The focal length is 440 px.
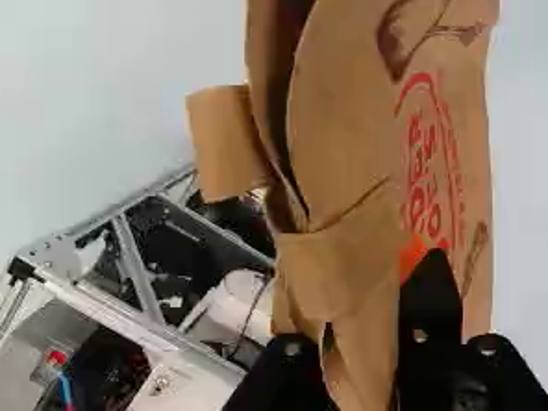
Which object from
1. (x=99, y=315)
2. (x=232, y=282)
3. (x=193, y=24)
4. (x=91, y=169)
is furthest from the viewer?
(x=91, y=169)

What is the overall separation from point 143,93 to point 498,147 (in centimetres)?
78.2

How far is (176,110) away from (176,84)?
0.183 ft

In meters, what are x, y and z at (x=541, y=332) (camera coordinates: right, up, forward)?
(0.644, -0.318, 0.993)

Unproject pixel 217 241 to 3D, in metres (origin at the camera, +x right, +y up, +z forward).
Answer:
(-0.082, -0.054, 0.740)

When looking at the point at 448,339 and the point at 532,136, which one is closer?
the point at 448,339

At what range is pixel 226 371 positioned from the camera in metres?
0.51

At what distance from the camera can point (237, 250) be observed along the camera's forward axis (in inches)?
29.20

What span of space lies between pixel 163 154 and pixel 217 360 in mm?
647

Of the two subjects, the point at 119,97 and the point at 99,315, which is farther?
the point at 119,97

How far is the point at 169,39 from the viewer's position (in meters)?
0.98

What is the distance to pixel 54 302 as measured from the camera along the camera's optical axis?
0.66 meters

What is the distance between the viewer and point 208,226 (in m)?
0.74

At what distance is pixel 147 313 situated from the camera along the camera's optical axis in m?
0.53

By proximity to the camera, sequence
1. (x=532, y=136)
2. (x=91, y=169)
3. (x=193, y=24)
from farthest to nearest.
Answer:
(x=91, y=169)
(x=193, y=24)
(x=532, y=136)

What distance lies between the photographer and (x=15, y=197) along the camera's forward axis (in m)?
1.19

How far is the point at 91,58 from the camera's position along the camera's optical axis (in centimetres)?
103.9

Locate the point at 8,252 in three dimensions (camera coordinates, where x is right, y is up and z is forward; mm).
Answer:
(-606, -104, 1245)

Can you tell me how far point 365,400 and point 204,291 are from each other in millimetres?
617

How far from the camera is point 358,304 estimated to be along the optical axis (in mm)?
113

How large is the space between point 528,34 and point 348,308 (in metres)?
0.93

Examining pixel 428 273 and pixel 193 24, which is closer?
pixel 428 273

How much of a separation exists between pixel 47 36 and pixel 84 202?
36.8 cm
